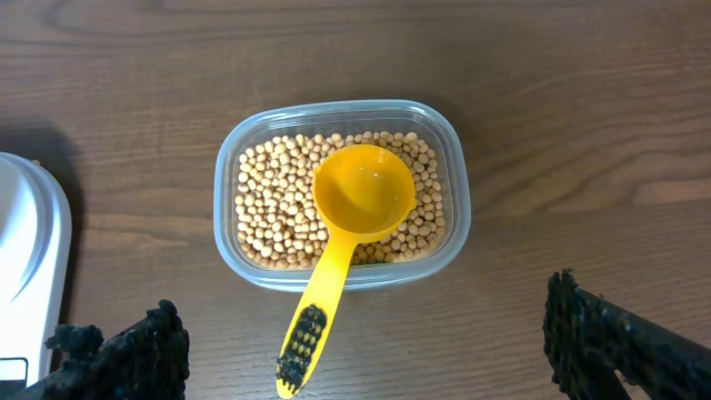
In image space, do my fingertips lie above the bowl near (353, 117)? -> no
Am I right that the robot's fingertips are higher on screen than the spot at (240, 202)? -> no
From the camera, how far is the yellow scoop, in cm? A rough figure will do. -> 24 centimeters
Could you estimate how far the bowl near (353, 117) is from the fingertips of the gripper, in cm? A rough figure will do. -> 18 centimeters
